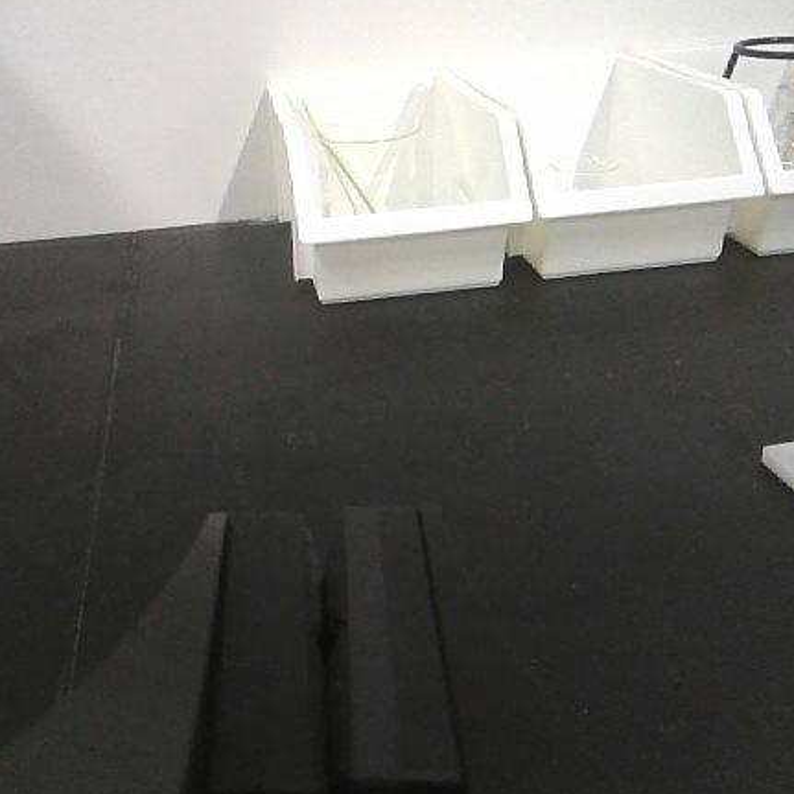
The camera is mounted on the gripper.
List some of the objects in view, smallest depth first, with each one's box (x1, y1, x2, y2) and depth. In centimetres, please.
- white plastic bin: [459, 55, 763, 278]; 74.9 cm
- white plastic bin: [269, 70, 532, 302]; 78.5 cm

